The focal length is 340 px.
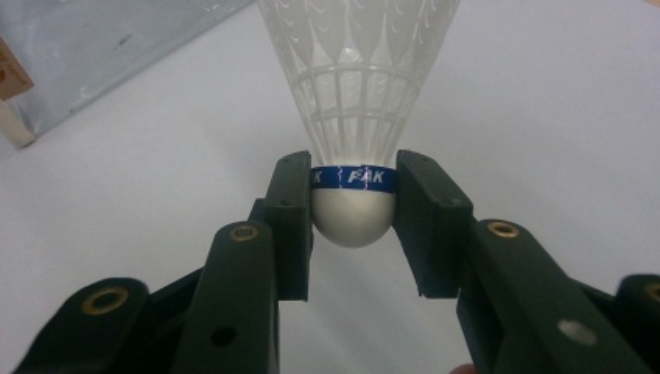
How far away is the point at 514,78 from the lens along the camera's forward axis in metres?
0.206

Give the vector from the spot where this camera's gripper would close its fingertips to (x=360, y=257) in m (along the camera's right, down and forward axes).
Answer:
(0.006, 0.026, 0.052)

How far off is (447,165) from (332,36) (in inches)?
4.55

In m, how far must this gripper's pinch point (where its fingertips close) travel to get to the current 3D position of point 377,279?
0.060

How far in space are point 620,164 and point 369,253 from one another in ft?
0.468

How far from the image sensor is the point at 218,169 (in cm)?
18.9

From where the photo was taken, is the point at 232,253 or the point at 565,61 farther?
the point at 565,61

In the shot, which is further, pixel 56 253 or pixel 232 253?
pixel 56 253

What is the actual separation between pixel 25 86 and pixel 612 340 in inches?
10.38

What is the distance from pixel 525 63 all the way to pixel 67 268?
0.933 feet

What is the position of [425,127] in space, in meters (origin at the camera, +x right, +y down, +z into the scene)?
(0.056, -0.035, 0.194)

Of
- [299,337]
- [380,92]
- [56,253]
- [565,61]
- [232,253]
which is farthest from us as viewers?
[565,61]

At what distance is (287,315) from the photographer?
154 millimetres

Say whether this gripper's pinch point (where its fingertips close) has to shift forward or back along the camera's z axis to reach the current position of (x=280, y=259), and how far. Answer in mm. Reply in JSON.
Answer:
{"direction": "back", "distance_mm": 31}

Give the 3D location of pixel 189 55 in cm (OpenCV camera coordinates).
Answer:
(-9.4, -9.0, 22.7)

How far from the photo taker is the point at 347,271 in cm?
16.1

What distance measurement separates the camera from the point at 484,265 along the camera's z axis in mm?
68

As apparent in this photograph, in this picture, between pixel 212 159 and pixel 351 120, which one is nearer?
pixel 351 120

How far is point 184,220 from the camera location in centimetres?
17.7

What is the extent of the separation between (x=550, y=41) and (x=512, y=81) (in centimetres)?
4.6

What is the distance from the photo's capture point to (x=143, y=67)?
0.223 meters

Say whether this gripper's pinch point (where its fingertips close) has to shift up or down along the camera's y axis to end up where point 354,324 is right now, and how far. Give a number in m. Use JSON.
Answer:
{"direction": "down", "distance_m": 0.053}

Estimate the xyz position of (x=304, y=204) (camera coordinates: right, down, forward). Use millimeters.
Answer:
(-6, 4, 80)

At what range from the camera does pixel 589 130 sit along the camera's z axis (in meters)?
0.188

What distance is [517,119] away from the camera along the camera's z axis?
19.3 centimetres

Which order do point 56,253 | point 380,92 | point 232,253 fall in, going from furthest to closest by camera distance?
point 56,253 → point 380,92 → point 232,253
